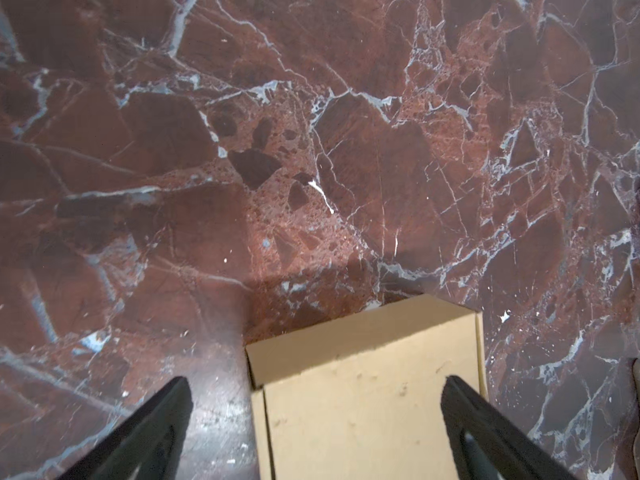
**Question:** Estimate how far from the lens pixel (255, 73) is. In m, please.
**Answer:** Approximately 0.170 meters.

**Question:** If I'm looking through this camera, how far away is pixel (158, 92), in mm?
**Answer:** Maybe 151 millimeters.

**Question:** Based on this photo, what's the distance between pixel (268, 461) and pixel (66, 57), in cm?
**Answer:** It comes to 21.7 centimeters.

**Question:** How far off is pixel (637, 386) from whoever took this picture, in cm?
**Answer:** Estimated at 37.7 centimeters.

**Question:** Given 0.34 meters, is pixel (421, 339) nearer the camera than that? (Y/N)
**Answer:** Y.

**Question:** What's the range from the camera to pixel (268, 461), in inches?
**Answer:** It's roughly 5.3 inches from the lens.

